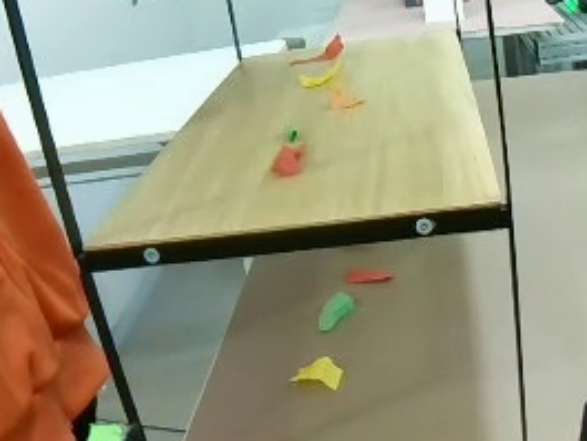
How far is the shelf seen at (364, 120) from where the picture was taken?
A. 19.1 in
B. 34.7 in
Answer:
A. 19.1 in
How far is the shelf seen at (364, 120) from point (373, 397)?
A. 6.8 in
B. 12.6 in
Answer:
A. 6.8 in
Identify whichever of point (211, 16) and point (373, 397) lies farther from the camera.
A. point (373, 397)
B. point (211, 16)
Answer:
B. point (211, 16)
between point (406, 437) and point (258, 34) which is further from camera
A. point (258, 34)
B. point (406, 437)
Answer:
A. point (258, 34)
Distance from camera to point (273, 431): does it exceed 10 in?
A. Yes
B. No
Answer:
A. Yes
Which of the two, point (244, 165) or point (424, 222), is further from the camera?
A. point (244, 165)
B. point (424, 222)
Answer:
A. point (244, 165)
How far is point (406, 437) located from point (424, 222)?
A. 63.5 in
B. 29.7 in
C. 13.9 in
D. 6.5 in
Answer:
D. 6.5 in
